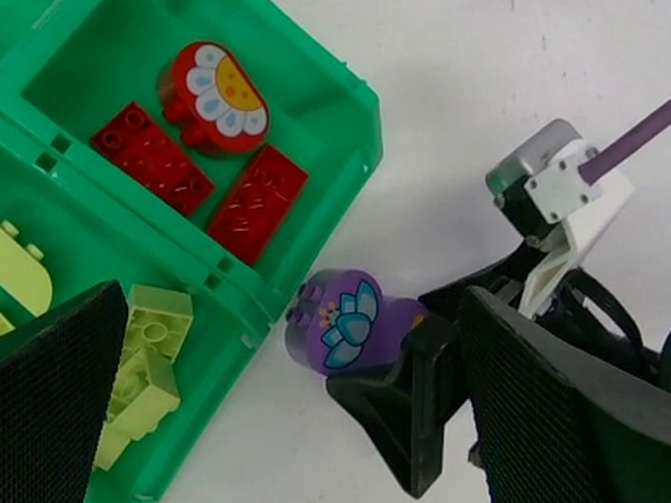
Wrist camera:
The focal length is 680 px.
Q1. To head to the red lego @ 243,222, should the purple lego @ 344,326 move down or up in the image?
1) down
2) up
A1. 2) up

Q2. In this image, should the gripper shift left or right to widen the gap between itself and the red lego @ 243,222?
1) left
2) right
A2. 2) right

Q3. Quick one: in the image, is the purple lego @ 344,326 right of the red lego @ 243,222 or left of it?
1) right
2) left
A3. 1) right

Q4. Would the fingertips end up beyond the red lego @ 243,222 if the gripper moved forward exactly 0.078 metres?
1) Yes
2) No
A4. 2) No

